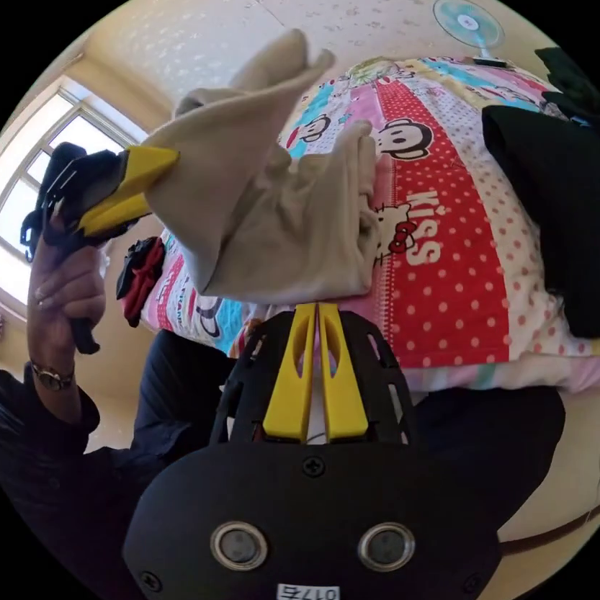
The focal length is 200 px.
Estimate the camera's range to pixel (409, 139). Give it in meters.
I'd say 0.299 m.
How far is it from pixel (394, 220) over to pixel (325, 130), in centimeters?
Around 54.5 cm, point to point.
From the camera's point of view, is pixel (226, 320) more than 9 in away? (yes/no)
yes
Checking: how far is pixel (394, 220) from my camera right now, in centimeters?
23.2 cm.
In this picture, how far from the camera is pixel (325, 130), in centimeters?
53.2 cm from the camera.
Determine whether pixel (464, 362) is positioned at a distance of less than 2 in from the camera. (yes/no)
no
